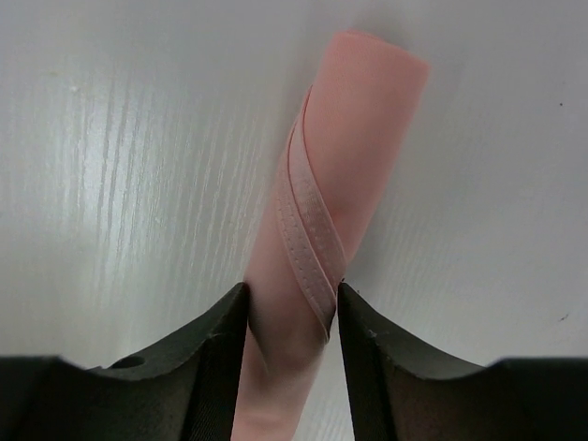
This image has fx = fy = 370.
- Would you say the spot at 396,374 or the spot at 535,91 is farther from the camera?
- the spot at 535,91
- What's the depth of the roll at pixel 356,145 in this frame? No need to be exact.
- about 115 millimeters
- how about the spot at 565,293, is it farther than 300 millimeters from the camera
(Y/N)
- N
- In this image, is the spot at 359,356 over 190 millimeters away from the camera? (Y/N)
- N
- What's the distance from my viewpoint to the spot at 380,10? No need to be exact.
- about 117 millimeters
